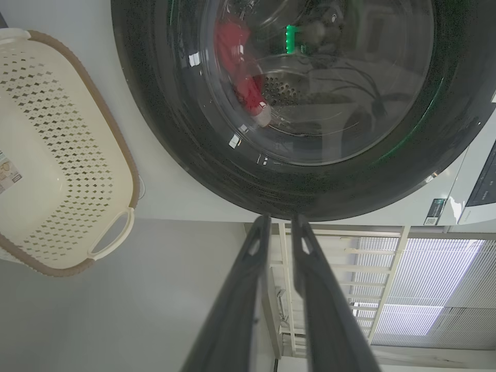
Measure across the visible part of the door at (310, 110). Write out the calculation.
True size ≈ 46.2 cm
Edge pixels: (140, 110), (492, 110)
Apparent size = 492 - 140 = 352 px
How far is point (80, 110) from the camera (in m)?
0.384
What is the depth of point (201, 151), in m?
0.383
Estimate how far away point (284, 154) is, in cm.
42.2
